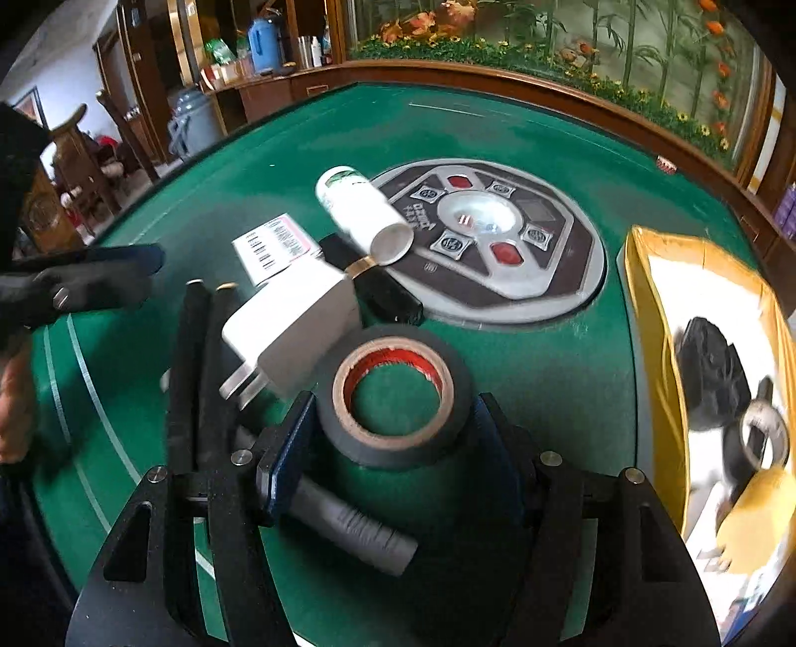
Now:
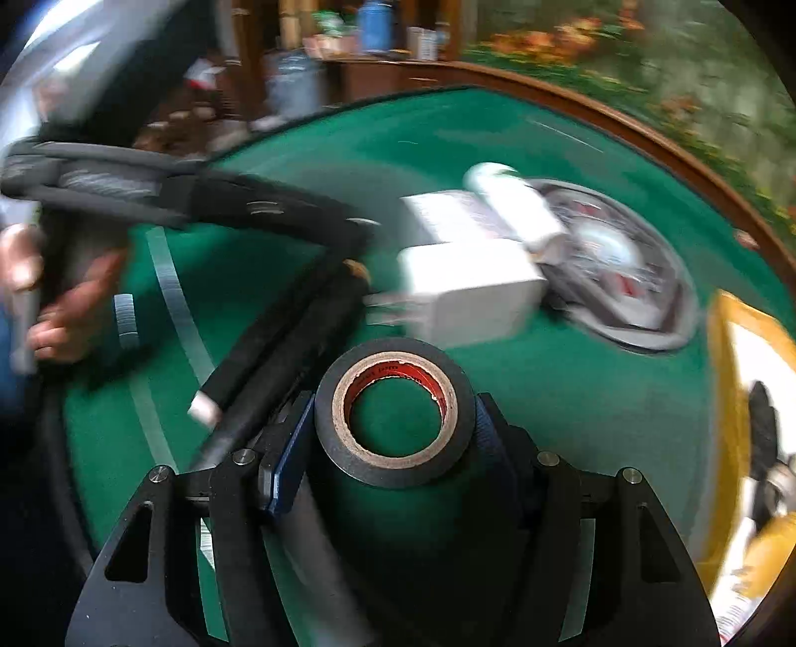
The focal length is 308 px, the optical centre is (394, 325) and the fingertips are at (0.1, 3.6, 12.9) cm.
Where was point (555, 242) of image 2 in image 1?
[386, 239]
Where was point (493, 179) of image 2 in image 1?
[327, 186]
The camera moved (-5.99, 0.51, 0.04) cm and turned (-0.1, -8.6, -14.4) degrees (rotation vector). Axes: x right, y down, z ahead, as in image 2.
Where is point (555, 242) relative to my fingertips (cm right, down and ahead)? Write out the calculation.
Same point in image 1: (386, 239)
Lens distortion: too large to triangulate
Depth ≈ 16.9 cm
Right of the camera ≈ 10.1 cm
Down from the camera ≈ -5.2 cm
From the fingertips = (right, down, depth) − fingertips = (10.1, -5.2, 16.9) − (0.1, 3.6, 12.9) = (10.0, -8.8, 4.0) cm
Would the fingertips close on that exact spot? no
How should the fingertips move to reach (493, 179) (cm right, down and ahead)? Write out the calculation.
Same point in image 1: (327, 186)
Lens distortion: too large to triangulate
Depth ≈ 19.4 cm
Right of the camera ≈ 7.1 cm
Down from the camera ≈ -10.4 cm
From the fingertips = (right, down, depth) − fingertips = (7.1, -10.4, 19.4) − (0.1, 3.6, 12.9) = (7.0, -14.0, 6.5) cm
Would the fingertips close on that exact spot? no
